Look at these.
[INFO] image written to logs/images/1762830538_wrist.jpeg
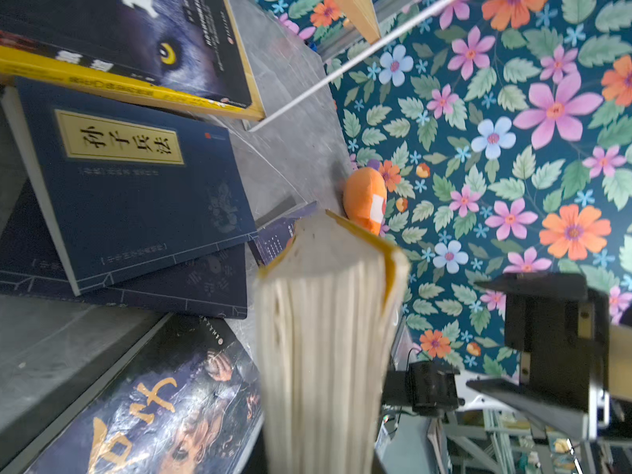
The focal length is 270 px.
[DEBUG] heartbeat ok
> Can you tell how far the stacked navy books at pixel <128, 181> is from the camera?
0.210 m
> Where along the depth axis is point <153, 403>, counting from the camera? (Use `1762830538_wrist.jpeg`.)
0.200 m
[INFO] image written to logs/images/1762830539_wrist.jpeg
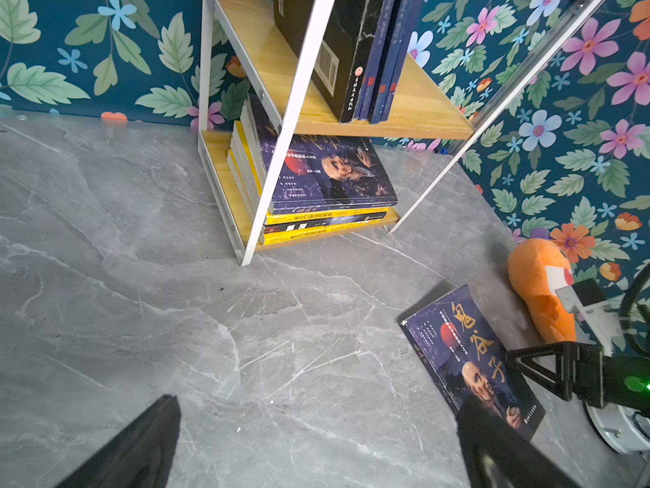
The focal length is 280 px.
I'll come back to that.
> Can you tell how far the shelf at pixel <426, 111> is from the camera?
0.348 m
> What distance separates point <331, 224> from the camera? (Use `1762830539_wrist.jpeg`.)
0.401 m
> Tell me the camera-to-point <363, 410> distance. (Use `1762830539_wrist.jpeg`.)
0.333 m
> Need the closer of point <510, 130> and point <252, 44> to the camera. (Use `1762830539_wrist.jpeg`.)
Point <252, 44>
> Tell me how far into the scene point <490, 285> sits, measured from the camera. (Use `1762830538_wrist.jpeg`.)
0.230 m
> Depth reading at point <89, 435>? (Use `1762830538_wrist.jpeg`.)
0.163 m
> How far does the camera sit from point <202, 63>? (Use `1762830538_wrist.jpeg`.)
0.258 m
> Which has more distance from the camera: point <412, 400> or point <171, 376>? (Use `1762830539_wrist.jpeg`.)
Point <412, 400>
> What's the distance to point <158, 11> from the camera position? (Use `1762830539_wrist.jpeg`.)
0.362 m
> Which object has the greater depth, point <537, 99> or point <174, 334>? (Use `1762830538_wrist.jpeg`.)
Point <537, 99>
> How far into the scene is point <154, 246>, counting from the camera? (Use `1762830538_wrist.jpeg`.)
0.216 m
